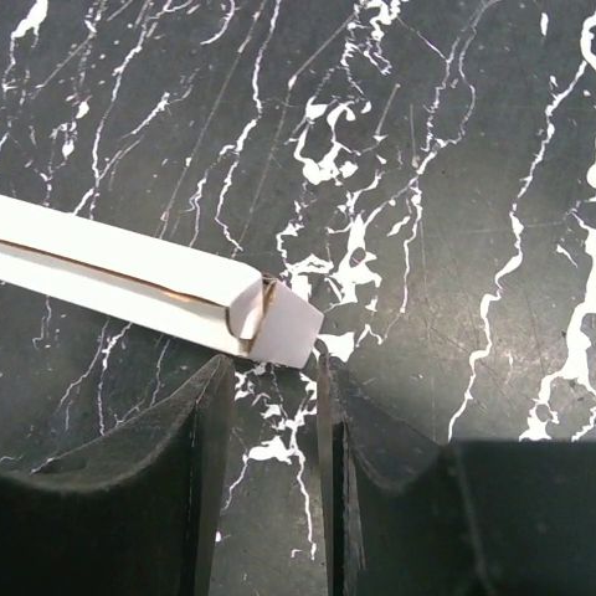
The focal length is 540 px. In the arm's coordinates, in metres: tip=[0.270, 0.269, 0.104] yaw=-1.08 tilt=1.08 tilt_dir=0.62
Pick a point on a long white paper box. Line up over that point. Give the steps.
Long white paper box: at (83, 267)
Where the gripper would land: (327, 381)
Gap right in the picture ≈ -0.060 m
Gap up in the picture ≈ 0.032 m
Picture right, in the arm's axes = (cos(yaw), sin(yaw)) = (cos(-1.08), sin(-1.08)) = (0.471, -0.882)
Picture up, in the arm's axes = (-sin(yaw), cos(yaw)) = (0.882, 0.471)
Move = gap right × picture right + gap up × picture up = -0.060 × (0.471, -0.882) + 0.032 × (0.882, 0.471) = (0.000, 0.068) m
Goal = tip + move = (0.270, 0.269) + (0.000, 0.068) = (0.270, 0.337) m
Distance to move = √(0.000² + 0.068²) = 0.068 m
Lined up already (within 0.02 m)? 0.068 ≥ 0.02, so no
